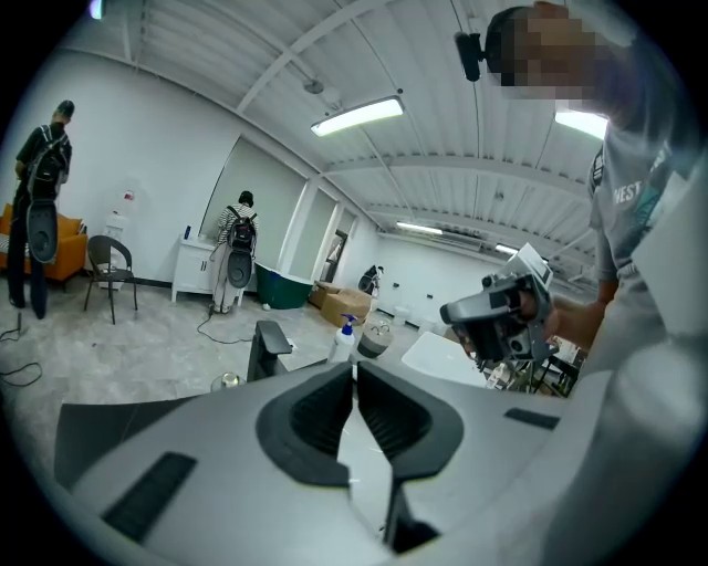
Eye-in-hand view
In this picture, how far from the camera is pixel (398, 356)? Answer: 243.0 cm
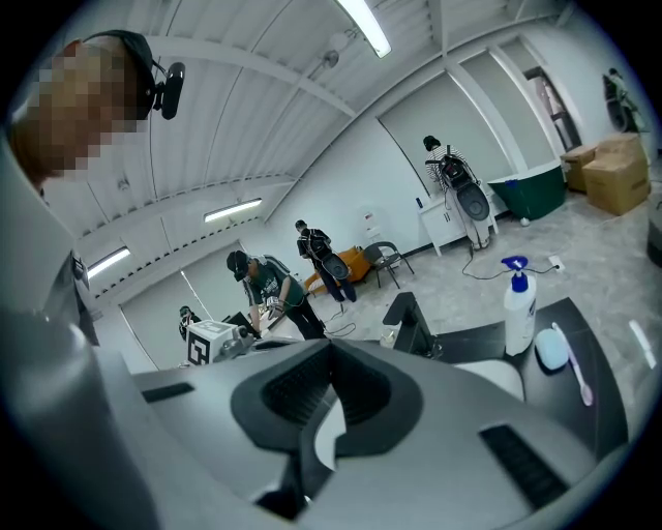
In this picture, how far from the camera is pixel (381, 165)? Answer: 231.8 cm
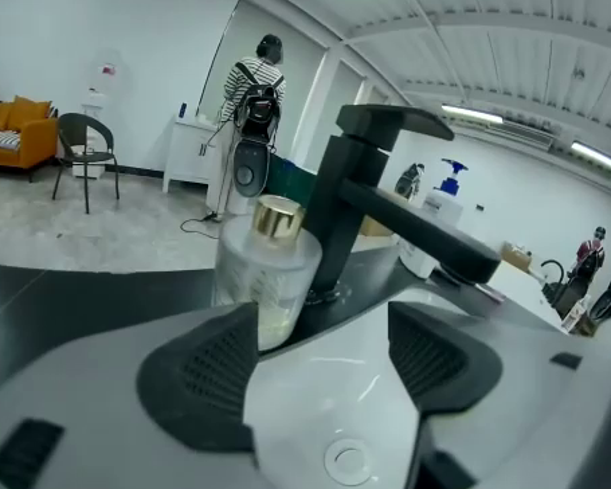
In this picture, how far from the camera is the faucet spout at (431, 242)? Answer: 9.2 cm
